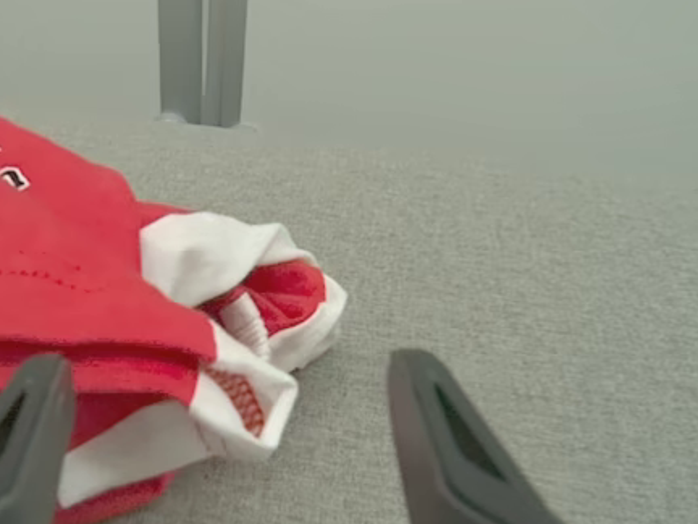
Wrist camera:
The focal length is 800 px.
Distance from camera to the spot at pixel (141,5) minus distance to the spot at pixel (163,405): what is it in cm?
53.6 centimetres
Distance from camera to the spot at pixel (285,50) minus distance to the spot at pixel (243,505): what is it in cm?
47.9 centimetres
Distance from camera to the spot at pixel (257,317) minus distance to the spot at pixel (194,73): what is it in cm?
-50.1 centimetres
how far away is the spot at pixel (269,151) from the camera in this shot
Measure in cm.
37.7 centimetres
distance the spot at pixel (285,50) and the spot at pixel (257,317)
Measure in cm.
51.7 centimetres
